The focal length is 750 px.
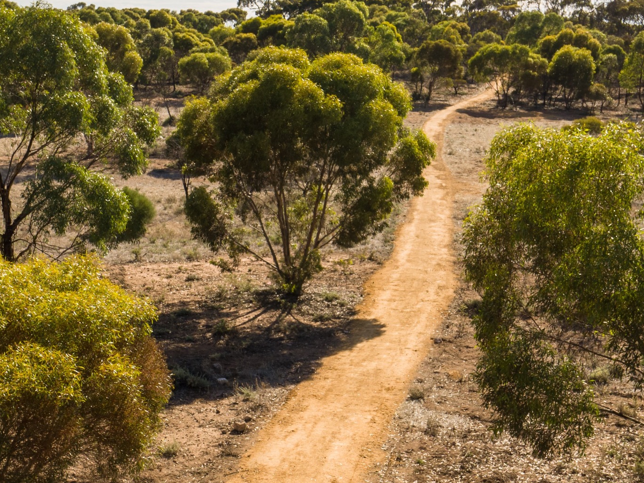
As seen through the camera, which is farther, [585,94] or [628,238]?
[585,94]

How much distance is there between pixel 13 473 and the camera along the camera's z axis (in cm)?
849

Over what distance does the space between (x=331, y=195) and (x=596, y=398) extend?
1428cm

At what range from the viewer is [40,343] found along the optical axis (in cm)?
842

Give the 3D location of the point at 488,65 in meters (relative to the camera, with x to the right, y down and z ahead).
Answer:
(16.78, -17.67, 79.66)

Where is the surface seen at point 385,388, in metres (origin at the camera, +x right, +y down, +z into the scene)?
(1.67, 3.92, 19.65)

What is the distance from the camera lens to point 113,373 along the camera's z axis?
855cm

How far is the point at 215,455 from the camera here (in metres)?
15.7

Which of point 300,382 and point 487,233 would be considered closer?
point 487,233

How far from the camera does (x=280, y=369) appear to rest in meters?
20.9

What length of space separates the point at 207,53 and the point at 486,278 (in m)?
64.4

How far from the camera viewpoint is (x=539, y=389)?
1079cm

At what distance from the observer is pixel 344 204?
2582 cm

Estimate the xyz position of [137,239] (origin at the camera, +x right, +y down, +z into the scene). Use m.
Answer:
(-6.61, -0.03, 26.41)

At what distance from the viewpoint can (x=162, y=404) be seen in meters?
9.61

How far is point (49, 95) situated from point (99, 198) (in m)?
3.00

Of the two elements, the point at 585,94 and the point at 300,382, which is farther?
the point at 585,94

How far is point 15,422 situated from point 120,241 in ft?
65.0

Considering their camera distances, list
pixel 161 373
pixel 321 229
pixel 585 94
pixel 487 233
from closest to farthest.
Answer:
pixel 161 373 < pixel 487 233 < pixel 321 229 < pixel 585 94

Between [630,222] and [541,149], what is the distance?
1.62 meters

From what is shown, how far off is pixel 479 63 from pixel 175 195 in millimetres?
47284

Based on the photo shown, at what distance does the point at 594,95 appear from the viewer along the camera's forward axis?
78.3 m

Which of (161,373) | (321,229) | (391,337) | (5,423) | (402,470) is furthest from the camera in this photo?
(321,229)
